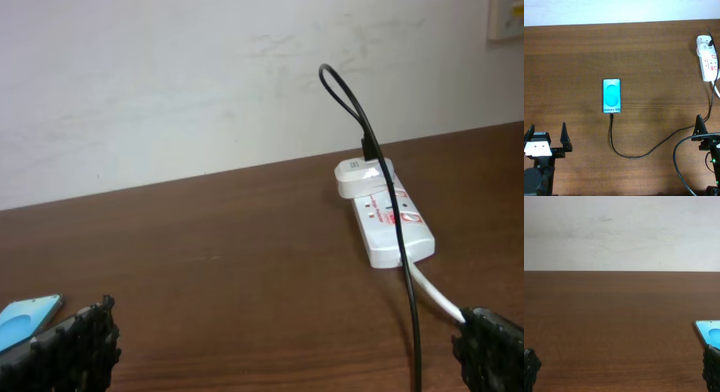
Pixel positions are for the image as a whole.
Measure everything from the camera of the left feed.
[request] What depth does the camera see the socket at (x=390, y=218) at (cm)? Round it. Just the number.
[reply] 37
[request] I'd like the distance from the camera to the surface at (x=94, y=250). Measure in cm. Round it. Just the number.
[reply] 50
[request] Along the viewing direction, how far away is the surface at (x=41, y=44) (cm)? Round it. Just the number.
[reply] 56
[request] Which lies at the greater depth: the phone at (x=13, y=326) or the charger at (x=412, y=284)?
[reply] phone
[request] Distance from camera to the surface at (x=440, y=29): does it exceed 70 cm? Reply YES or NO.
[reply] NO
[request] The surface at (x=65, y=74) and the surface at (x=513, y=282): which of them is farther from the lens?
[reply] surface at (x=65, y=74)
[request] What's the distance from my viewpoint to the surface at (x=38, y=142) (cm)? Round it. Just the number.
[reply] 64
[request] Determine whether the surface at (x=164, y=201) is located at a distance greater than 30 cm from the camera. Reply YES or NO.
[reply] YES
